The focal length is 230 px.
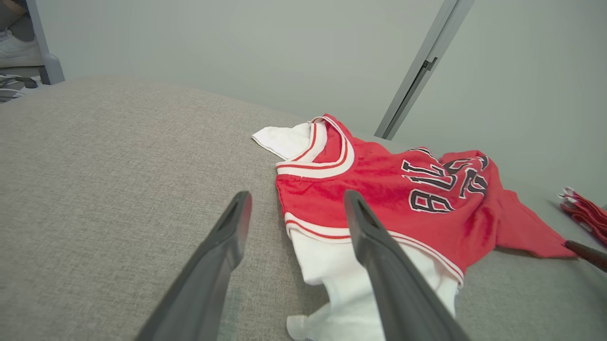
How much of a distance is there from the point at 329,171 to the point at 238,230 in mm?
177

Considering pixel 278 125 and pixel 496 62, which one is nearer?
pixel 278 125

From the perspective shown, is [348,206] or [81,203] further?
[81,203]

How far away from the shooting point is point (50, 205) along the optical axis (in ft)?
0.517

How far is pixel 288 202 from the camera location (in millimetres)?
202

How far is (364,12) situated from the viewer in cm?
54.5

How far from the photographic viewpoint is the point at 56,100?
0.852ft

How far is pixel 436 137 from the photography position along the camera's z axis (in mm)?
753

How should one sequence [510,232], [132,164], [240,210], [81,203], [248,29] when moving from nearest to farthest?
[240,210] < [81,203] < [132,164] < [510,232] < [248,29]

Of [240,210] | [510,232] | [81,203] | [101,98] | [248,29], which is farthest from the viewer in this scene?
[248,29]

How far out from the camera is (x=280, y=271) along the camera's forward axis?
6.60 inches

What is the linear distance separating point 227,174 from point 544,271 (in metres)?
0.355

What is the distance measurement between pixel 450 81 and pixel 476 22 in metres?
0.144

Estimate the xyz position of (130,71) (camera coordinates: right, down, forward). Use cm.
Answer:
(-48.3, -30.8, 62.5)

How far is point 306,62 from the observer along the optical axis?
617 millimetres

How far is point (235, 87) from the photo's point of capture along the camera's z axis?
25.91 inches

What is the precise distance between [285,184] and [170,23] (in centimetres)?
61.0

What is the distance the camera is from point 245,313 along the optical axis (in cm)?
14.3

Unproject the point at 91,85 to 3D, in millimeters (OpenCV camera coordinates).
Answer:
(-295, -135, 308)

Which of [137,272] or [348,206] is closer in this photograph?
[348,206]

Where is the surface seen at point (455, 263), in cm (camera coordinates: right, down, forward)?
(12.6, 6.8, 19.3)

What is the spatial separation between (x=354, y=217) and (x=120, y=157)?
226 mm

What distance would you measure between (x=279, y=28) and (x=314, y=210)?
55.1 cm
